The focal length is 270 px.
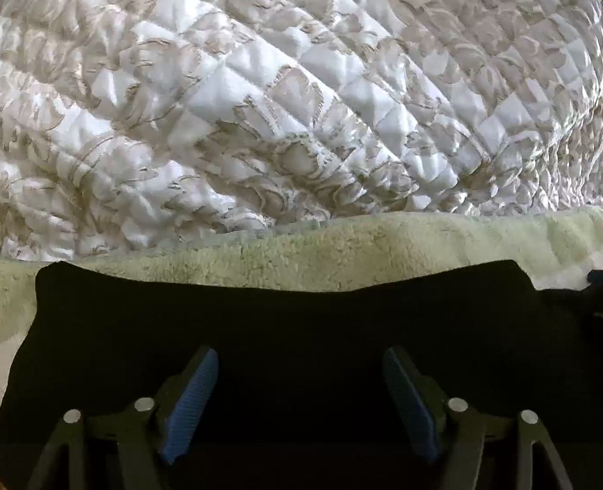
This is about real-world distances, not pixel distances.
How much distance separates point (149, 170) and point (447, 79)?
0.221m

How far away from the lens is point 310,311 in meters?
0.120

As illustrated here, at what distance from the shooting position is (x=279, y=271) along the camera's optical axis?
0.483 feet

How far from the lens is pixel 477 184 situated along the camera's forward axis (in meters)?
0.210

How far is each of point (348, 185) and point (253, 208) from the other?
68mm

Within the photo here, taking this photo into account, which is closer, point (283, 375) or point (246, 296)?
point (283, 375)

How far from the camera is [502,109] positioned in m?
0.168

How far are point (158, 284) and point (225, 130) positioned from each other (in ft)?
0.316

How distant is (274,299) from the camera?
0.126 metres

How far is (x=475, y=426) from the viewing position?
52mm

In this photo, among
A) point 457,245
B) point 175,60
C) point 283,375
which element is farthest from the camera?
point 457,245

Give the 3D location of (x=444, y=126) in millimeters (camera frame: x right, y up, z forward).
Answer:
(110, 95, 177)

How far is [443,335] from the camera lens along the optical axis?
10.5 centimetres

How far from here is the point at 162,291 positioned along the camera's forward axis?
0.127m

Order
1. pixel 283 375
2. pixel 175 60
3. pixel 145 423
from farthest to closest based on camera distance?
pixel 175 60, pixel 283 375, pixel 145 423

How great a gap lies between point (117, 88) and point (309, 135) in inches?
4.97

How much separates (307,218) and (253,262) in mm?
56

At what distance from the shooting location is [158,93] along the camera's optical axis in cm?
12.7

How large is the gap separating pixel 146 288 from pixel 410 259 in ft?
0.469

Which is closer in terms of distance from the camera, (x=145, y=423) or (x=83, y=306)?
(x=145, y=423)

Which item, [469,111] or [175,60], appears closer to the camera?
[175,60]

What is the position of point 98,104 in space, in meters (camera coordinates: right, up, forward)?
(-0.123, 0.091, 0.117)

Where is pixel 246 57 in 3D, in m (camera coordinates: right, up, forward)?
(-0.032, 0.113, 0.132)
